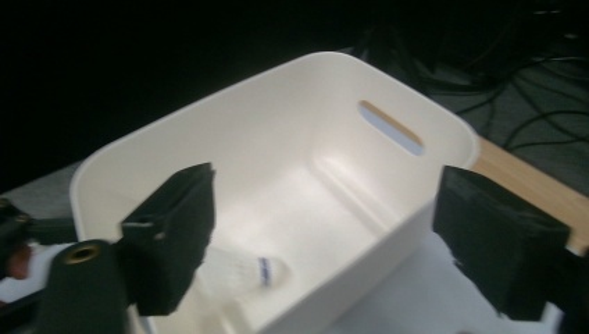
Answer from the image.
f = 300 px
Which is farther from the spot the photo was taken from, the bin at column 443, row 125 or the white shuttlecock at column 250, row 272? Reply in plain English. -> Between the bin at column 443, row 125 and the white shuttlecock at column 250, row 272, the more distant from the lens is the white shuttlecock.
